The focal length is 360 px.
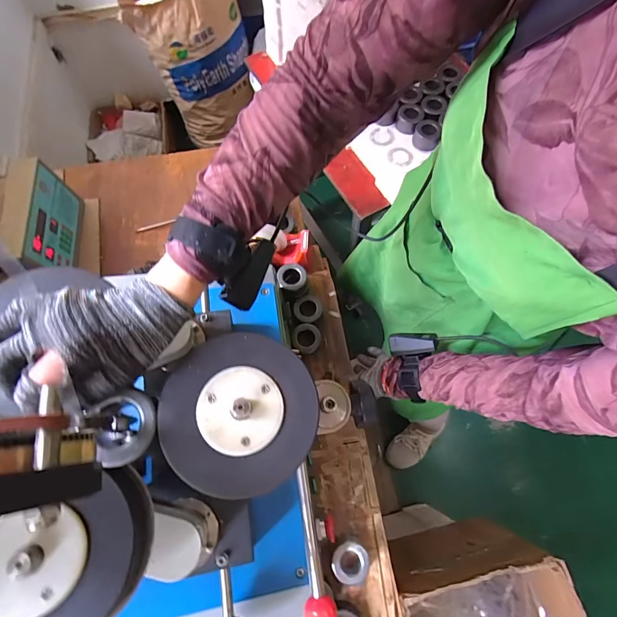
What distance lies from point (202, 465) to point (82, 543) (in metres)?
0.095

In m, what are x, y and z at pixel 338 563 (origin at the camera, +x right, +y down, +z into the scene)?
(0.049, 0.417, 0.587)

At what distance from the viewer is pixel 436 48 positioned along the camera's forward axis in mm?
251

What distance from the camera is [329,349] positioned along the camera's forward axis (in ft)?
2.438

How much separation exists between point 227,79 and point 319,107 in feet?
4.286

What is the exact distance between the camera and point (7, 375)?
24.7cm

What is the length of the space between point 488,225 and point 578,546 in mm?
1439

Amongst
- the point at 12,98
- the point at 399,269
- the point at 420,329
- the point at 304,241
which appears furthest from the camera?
the point at 12,98

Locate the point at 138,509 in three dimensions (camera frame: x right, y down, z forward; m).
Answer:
(-0.136, 0.161, 0.287)

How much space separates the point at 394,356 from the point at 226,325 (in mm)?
257

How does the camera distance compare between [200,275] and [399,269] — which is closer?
[200,275]

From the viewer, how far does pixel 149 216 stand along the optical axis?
84.0 cm

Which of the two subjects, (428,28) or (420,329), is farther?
(420,329)

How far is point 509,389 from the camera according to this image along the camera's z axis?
0.419 m

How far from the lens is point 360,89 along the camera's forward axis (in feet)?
0.936

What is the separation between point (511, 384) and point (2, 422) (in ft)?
1.521

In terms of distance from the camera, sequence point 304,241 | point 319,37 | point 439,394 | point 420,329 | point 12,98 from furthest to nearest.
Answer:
point 12,98 → point 304,241 → point 420,329 → point 439,394 → point 319,37

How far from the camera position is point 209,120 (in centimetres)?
144.8

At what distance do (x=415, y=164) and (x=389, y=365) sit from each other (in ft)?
1.675

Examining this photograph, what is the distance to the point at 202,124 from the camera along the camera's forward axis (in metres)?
1.463

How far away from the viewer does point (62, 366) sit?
24.5 centimetres

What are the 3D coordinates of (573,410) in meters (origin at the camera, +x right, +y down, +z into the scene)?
(0.253, 0.098, 0.343)

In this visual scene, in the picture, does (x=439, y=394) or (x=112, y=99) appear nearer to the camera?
(x=439, y=394)
